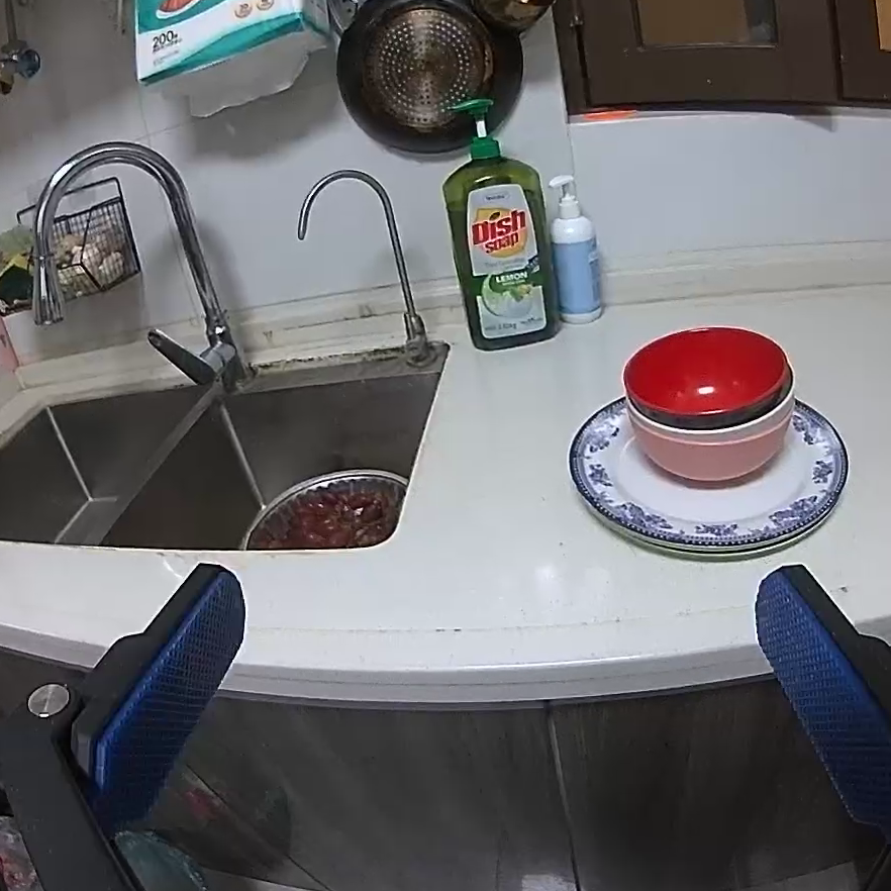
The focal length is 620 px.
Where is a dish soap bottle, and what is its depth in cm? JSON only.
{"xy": [493, 196], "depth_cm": 65.3}
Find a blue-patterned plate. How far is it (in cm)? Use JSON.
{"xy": [751, 515], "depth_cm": 39.7}
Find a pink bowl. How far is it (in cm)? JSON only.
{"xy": [684, 456], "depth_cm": 41.1}
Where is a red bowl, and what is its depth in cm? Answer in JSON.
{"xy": [706, 378], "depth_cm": 46.4}
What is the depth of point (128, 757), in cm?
6.2
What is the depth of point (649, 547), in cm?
41.3
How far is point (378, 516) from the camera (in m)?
0.708
